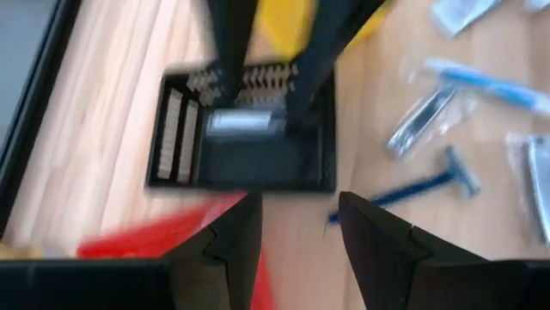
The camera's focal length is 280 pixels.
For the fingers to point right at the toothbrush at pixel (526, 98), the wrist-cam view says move up.
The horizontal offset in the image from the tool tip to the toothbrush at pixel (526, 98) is 0.187 metres to the right.
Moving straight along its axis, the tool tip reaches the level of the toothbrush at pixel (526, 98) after 0.126 metres.
